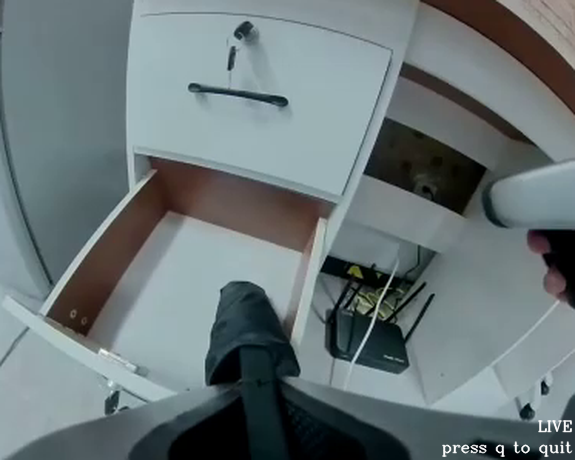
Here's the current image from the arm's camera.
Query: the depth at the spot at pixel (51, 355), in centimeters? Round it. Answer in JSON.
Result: {"estimate_cm": 34}
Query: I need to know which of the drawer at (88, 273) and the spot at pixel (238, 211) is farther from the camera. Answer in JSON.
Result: {"estimate": "spot at pixel (238, 211)"}
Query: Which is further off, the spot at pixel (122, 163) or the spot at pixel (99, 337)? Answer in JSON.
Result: {"estimate": "spot at pixel (122, 163)"}
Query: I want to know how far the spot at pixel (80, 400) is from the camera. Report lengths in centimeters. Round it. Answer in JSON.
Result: {"estimate_cm": 31}
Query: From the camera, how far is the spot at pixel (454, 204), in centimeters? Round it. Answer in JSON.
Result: {"estimate_cm": 84}
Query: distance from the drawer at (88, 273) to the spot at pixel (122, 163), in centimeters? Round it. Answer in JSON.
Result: {"estimate_cm": 63}
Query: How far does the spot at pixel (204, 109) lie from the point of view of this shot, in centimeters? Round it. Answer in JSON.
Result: {"estimate_cm": 26}
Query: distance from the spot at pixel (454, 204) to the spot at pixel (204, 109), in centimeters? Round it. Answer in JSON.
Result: {"estimate_cm": 94}
